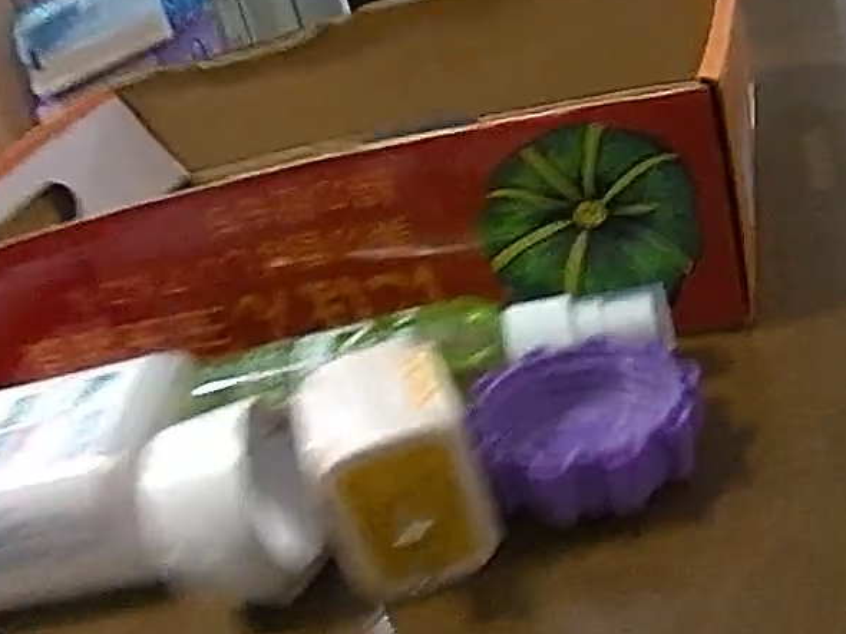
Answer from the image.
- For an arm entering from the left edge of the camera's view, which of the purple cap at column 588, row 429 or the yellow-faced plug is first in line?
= the yellow-faced plug
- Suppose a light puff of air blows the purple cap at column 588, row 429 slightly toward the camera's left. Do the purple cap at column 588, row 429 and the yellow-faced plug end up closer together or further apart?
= closer together
